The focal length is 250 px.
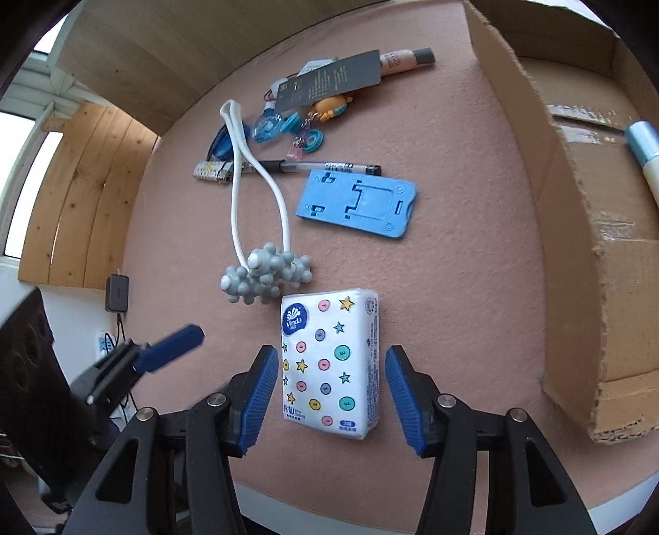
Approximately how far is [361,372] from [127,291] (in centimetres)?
45.6

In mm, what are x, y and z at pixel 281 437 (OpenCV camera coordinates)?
(-37, 114, 163)

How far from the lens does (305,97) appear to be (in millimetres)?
168

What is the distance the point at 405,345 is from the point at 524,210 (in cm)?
10.3

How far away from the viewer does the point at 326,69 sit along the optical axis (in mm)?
162

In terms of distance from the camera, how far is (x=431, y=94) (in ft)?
0.456

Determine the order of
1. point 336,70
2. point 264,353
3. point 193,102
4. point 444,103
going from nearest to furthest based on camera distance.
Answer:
point 264,353
point 444,103
point 336,70
point 193,102

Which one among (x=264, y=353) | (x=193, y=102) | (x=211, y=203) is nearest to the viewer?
(x=264, y=353)

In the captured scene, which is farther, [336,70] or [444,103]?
[336,70]

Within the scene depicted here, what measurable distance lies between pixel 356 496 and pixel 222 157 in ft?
1.075

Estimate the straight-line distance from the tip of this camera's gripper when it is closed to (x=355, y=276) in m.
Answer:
0.049

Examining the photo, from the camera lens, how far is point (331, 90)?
0.519ft

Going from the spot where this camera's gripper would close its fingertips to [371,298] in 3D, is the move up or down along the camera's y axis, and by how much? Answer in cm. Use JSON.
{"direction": "up", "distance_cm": 3.0}

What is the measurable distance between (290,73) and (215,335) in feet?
0.976

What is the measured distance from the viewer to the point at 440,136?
134 mm

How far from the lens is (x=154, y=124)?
14.99 inches

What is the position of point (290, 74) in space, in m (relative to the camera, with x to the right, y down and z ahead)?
(-0.048, -0.246, 0.219)

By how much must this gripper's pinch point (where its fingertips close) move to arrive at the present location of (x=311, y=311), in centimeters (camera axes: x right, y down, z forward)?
(-1.0, -2.4, -0.6)

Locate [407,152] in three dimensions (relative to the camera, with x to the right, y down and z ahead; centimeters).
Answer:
(4.9, -8.6, 14.5)

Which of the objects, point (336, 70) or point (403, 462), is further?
point (336, 70)

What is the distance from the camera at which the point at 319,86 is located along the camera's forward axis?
16.3cm

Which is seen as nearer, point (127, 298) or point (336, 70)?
point (336, 70)

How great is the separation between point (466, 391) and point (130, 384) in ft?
0.676

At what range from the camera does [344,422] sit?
10.8cm

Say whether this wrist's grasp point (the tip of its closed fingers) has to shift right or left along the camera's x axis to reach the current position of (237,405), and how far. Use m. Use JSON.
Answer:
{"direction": "left", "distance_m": 0.032}

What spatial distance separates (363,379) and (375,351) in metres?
0.017

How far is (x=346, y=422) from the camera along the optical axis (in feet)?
0.355
